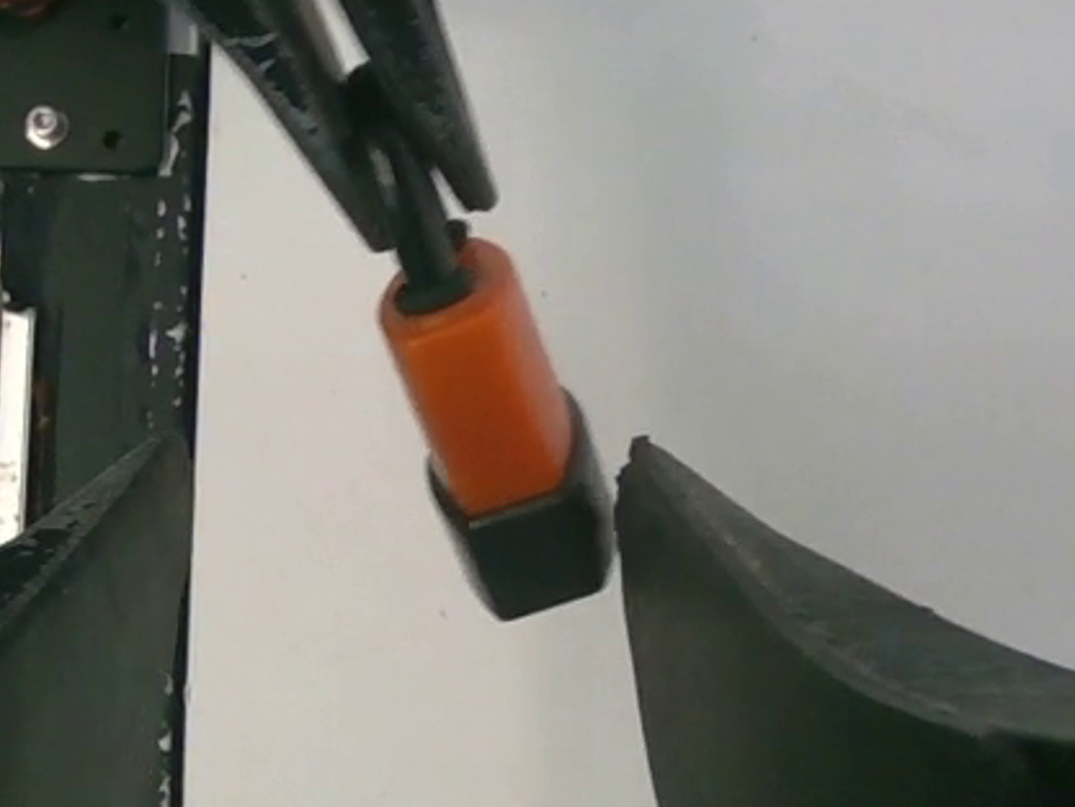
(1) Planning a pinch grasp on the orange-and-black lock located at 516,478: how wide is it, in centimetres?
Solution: 1.8cm
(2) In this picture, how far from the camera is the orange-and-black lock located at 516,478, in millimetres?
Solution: 141mm
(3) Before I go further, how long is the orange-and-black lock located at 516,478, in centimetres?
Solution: 6.2cm
